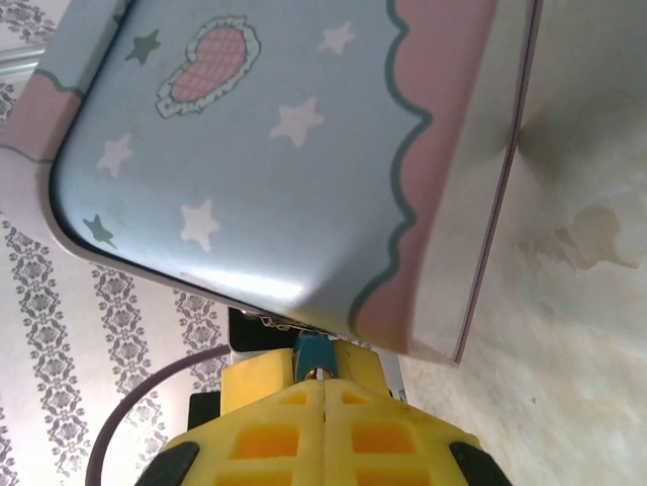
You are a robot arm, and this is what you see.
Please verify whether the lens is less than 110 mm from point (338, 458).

Yep.

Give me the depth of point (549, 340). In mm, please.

Roughly 218 mm.

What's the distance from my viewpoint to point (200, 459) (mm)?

Roughly 60 mm.

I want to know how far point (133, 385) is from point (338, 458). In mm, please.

Roughly 773 mm.

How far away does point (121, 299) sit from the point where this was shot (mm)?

Roughly 715 mm.

